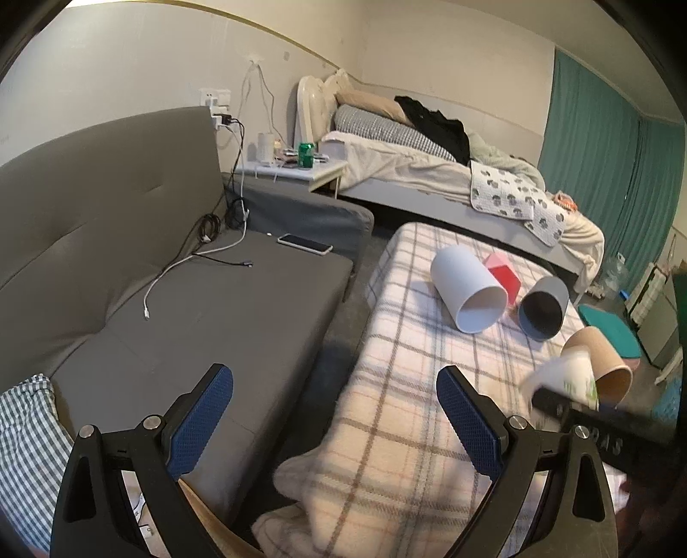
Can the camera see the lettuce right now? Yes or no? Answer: no
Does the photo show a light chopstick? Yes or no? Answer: no
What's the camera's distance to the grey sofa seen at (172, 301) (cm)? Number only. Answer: 54.7
